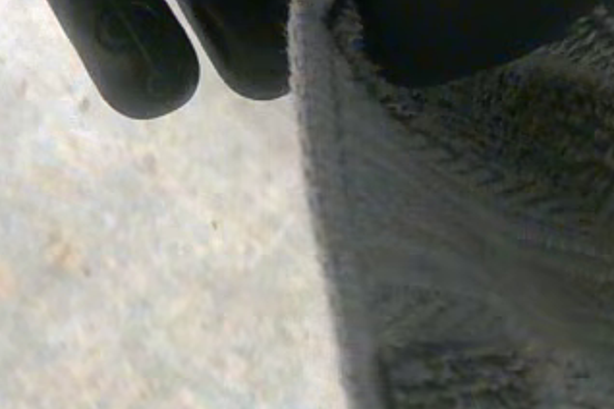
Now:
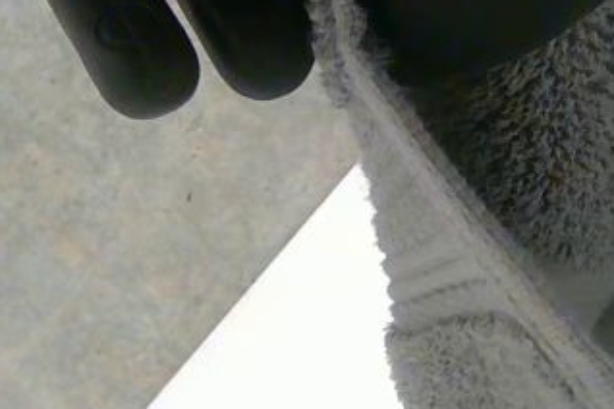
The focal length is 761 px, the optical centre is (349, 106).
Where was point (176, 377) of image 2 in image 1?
out of view
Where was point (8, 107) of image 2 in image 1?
[164, 354]
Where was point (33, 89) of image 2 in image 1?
[187, 335]
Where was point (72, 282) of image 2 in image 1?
out of view
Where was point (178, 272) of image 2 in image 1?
out of view
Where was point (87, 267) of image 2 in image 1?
out of view
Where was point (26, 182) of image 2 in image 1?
out of view
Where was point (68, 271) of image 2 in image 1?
out of view
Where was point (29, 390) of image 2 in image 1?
out of view
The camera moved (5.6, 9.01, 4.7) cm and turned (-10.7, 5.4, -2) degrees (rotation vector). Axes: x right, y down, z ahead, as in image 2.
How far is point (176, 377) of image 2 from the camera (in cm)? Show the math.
Same point in image 1: out of view, so can't triangulate
Depth by eye ≈ 69.0 cm
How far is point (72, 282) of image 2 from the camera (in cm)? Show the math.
Same point in image 1: out of view, so can't triangulate
Depth by eye ≈ 67.7 cm
